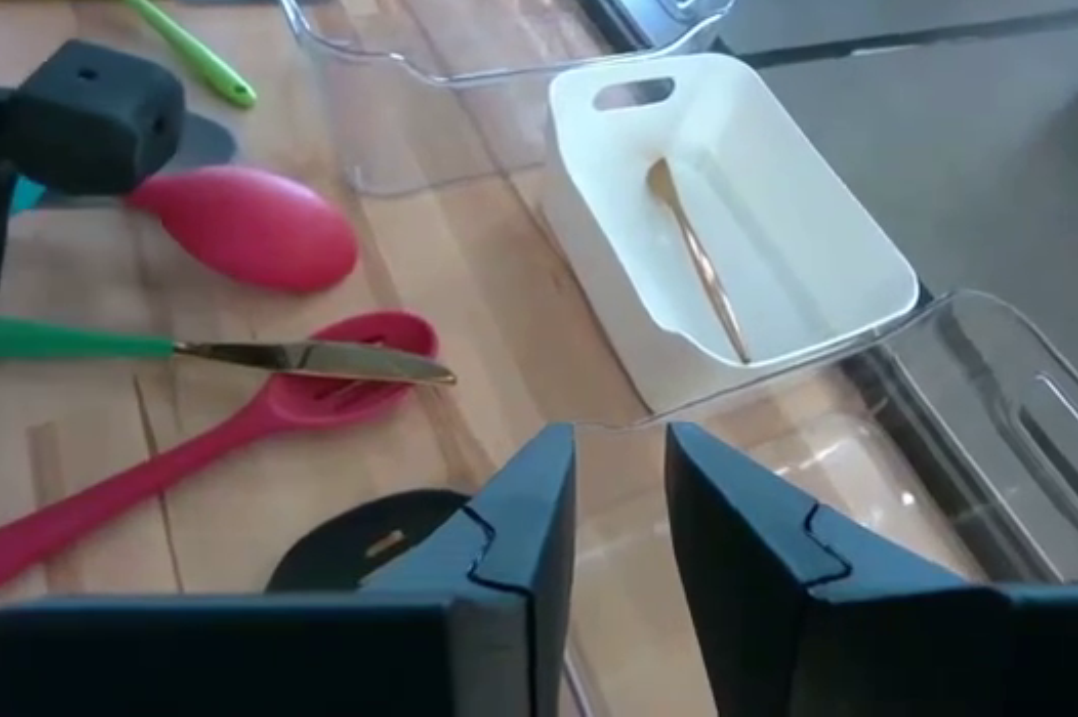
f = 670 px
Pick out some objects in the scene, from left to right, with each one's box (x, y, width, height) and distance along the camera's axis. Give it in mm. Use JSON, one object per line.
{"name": "pink spoon", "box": [127, 166, 230, 127], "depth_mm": 332}
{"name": "white plastic bin", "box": [543, 53, 375, 359], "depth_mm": 397}
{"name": "gold spoon", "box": [648, 158, 104, 207], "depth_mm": 436}

